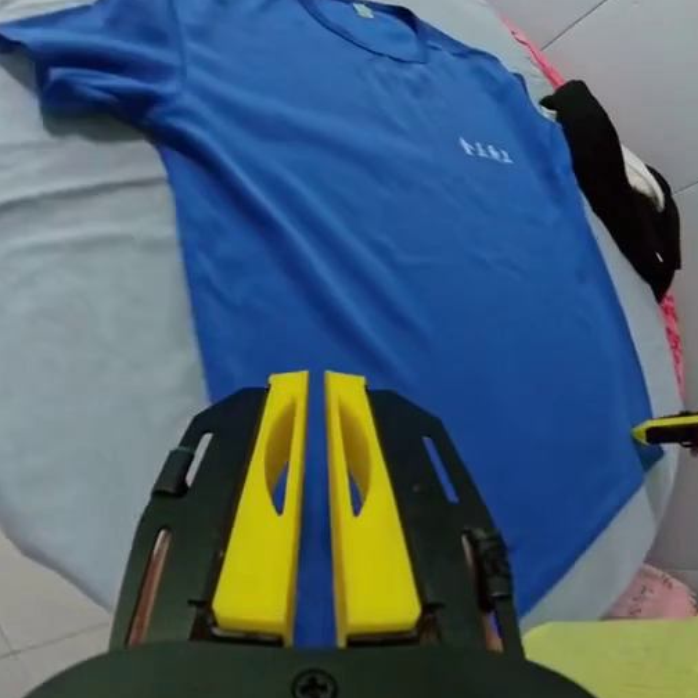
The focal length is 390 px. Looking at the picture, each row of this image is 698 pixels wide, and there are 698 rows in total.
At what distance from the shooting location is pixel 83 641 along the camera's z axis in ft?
0.488

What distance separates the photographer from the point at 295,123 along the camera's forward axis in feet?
1.010

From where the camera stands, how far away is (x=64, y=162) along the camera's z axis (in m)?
0.207

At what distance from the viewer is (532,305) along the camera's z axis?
0.407m

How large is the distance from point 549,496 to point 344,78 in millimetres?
479

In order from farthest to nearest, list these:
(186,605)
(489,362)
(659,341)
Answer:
(659,341), (489,362), (186,605)

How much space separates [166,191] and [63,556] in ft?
0.787

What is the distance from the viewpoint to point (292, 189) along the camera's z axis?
10.95 inches

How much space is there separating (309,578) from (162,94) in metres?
0.360

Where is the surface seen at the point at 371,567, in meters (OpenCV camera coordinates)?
(0.005, 0.041, 0.066)

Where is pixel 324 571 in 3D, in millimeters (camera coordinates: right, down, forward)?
(-14, 138, 218)

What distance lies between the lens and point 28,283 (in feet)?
0.597

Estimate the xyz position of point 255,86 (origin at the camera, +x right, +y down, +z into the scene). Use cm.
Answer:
(-7.8, -23.6, 29.9)

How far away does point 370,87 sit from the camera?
376 mm

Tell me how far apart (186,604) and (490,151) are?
1.788ft

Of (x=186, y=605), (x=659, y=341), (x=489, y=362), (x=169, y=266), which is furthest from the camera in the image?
(x=659, y=341)

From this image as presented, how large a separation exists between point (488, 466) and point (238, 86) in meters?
0.395

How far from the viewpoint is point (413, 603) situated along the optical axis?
2.37 inches

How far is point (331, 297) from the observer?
0.879 ft

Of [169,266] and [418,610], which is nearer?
[418,610]

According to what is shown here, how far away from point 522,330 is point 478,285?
7.1cm

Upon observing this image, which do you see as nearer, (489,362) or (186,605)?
(186,605)

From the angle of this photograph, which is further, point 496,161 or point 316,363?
point 496,161
